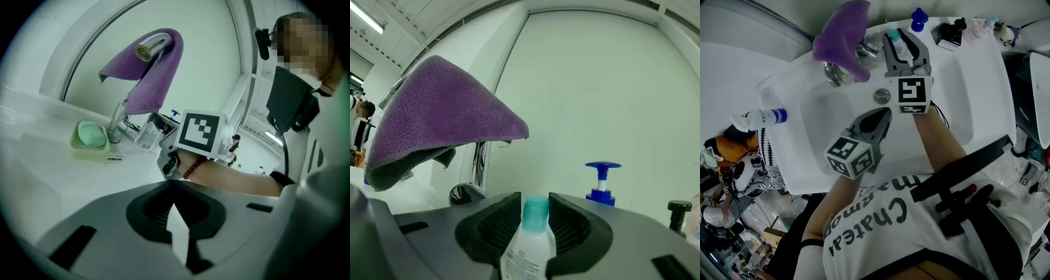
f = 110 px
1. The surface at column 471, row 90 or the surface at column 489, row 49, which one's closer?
surface at column 471, row 90
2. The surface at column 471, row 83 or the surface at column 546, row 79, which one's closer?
surface at column 471, row 83
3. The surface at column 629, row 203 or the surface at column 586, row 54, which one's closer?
surface at column 629, row 203
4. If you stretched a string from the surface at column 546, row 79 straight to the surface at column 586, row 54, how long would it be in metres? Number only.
0.291
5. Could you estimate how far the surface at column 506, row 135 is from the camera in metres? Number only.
0.137
